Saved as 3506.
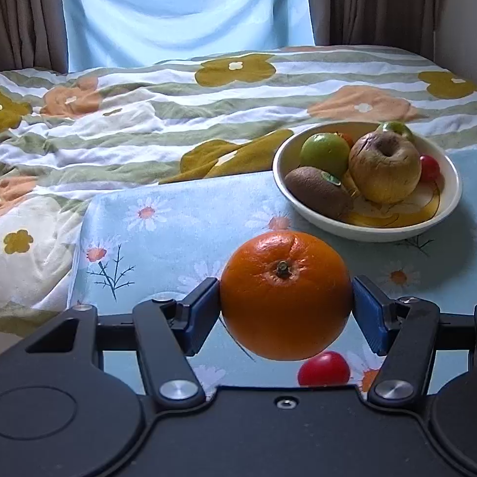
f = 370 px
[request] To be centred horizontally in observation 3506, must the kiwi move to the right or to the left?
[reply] Left.
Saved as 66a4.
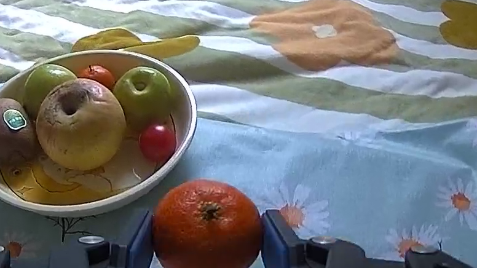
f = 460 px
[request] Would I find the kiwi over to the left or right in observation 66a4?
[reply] Left.
